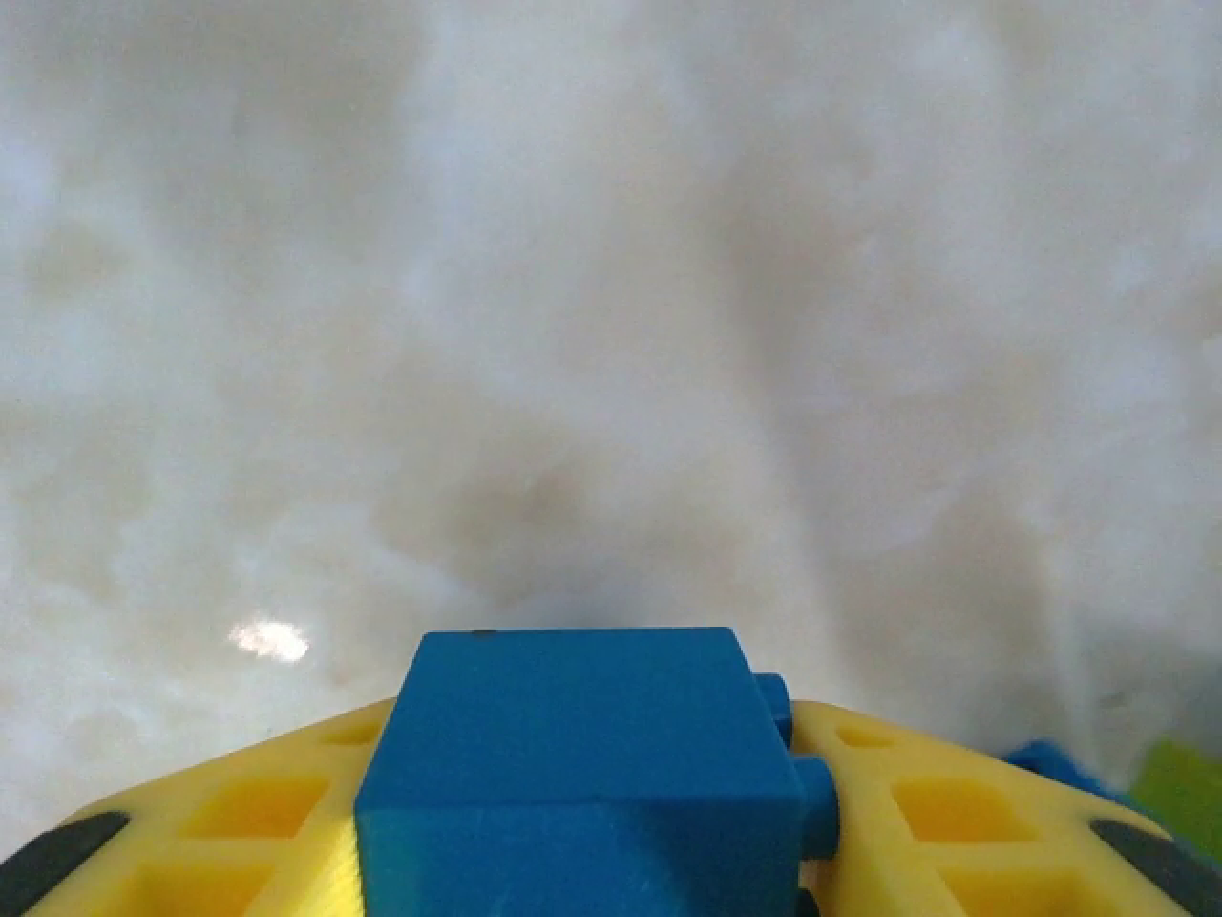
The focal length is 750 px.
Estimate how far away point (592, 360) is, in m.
0.11
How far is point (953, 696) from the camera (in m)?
0.13
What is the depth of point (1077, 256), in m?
0.12
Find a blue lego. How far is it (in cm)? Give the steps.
Position in the image: (558, 772)
Edge pixels: (367, 772), (827, 772)
Size in pixels = 827 - 367 = 460 px
True size: about 4.4 cm
Depth = focal length * true size / size in pixels = 750 * 4.4 / 460 = 7.2 cm
